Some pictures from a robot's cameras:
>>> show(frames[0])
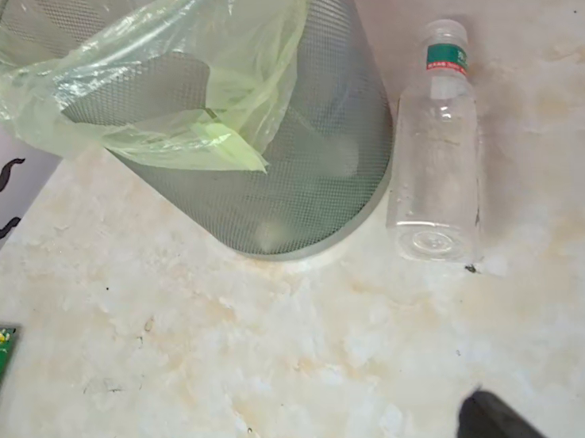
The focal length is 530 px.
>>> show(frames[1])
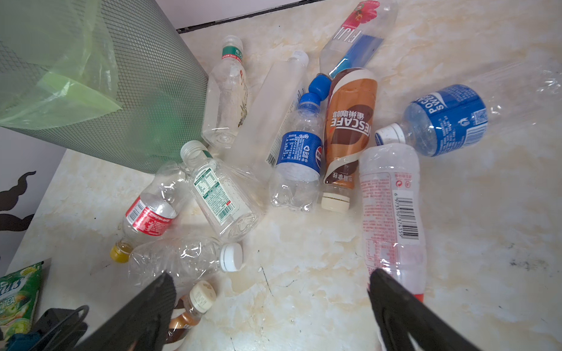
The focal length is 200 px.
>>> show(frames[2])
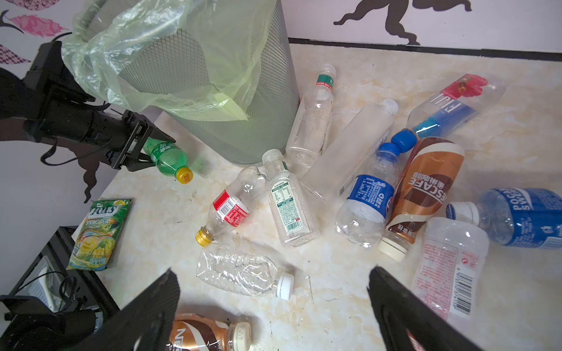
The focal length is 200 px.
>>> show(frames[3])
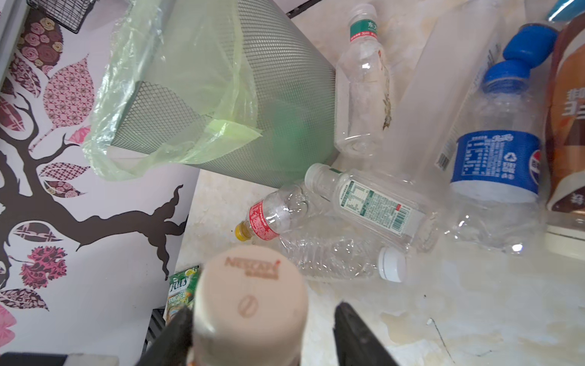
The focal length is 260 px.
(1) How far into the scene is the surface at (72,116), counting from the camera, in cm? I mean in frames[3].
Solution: About 52cm
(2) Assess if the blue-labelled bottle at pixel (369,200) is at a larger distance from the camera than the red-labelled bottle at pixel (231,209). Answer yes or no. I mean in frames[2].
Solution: No
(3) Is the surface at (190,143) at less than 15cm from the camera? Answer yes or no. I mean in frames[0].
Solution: No
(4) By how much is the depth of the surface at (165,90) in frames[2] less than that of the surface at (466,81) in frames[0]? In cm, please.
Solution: 26cm
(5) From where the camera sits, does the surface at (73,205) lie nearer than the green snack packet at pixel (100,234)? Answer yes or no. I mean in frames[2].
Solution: No
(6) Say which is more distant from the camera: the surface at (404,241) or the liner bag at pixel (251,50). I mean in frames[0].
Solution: The surface at (404,241)
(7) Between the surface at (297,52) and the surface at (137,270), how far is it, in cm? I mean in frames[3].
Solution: About 65cm
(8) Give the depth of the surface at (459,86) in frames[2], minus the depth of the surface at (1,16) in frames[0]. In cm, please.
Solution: -6cm
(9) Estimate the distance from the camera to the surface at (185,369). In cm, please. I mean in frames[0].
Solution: About 50cm
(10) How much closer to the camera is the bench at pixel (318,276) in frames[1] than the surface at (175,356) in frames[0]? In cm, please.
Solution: 26cm
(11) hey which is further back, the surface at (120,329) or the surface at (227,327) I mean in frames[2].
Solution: The surface at (227,327)
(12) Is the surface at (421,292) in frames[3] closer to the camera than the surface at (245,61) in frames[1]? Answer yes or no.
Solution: Yes
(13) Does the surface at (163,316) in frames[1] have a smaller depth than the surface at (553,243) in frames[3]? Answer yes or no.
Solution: Yes
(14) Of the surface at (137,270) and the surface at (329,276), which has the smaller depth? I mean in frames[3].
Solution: The surface at (329,276)
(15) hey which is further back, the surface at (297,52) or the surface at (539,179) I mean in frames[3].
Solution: The surface at (297,52)
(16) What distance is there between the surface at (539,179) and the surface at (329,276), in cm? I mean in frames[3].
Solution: About 23cm
